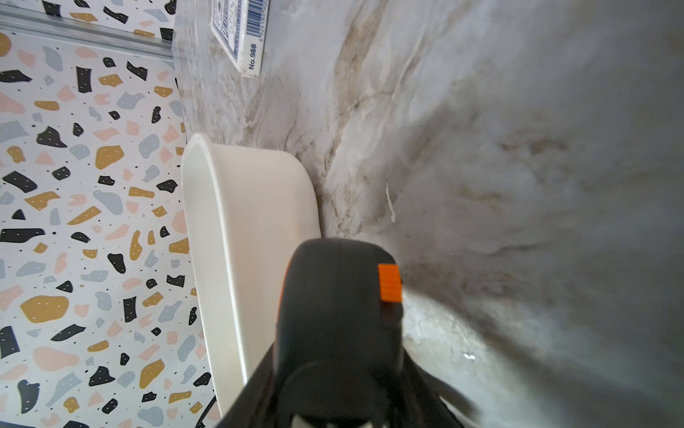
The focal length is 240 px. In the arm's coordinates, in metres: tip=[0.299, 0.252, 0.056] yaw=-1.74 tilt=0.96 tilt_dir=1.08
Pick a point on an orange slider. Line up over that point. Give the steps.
Orange slider: pixel (389, 281)
Where the gripper would land: (404, 312)
Gap right in the picture ~ 0.021 m (measured in the arm's xy plane; from this camera angle, the point appears left of the landing spot)
Gap up in the picture ~ 0.035 m
Picture right, in the arm's axes = (cos(yaw), sin(yaw)) = (cos(-1.74), sin(-1.74)) = (-0.168, -0.986)
Picture up, in the arm's axes = (-sin(yaw), cos(yaw)) = (0.986, -0.168)
Move = gap right * picture right + gap up * picture up = 0.021 * (-0.168, -0.986) + 0.035 * (0.986, -0.168) = (0.031, -0.027) m
Target = tip + move = (0.299, 0.252) + (0.031, -0.027) = (0.330, 0.225) m
Length of the move = sqrt(0.031**2 + (-0.027)**2) = 0.041 m
Lined up already (within 0.02 m)? 0.041 >= 0.02, so no
